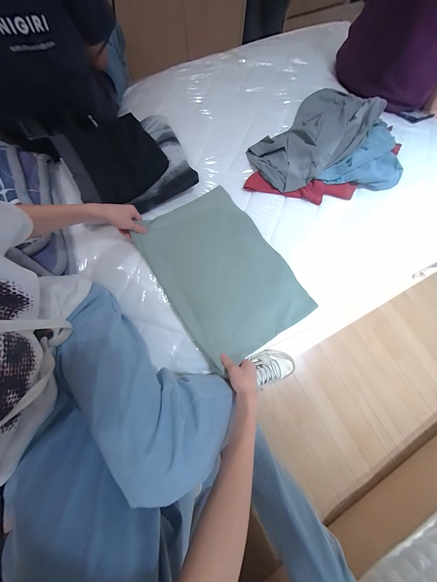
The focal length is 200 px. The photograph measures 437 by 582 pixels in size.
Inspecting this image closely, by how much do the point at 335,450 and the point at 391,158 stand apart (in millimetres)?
1164

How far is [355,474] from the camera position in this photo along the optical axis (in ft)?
2.73

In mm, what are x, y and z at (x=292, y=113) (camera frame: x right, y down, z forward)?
(257, -619, 683)

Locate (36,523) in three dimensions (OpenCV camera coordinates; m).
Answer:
(-0.239, 0.304, 0.253)

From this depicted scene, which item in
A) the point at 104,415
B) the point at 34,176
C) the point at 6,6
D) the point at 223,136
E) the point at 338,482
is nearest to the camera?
the point at 104,415

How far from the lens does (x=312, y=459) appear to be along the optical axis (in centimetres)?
87.2

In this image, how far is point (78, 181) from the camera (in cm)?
51.7

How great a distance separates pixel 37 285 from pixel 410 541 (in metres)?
1.15

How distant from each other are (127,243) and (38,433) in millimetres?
439

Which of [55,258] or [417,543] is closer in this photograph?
[55,258]

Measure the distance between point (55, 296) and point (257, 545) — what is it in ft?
4.09

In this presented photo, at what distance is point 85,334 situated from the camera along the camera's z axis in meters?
0.36

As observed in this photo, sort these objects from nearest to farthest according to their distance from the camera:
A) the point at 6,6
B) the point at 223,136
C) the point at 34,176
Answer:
the point at 6,6 → the point at 34,176 → the point at 223,136

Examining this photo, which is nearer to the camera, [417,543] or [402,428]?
[417,543]

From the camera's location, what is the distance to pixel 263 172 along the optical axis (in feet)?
1.97

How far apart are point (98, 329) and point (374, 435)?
1.21 m

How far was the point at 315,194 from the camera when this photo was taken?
23.50 inches

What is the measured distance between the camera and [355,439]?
88.9 centimetres

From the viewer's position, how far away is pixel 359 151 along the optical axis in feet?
1.95

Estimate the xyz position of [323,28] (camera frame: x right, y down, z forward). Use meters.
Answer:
(0.414, -1.038, 0.779)

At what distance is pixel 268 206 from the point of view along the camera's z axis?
0.60m

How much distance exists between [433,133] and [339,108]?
0.35 metres
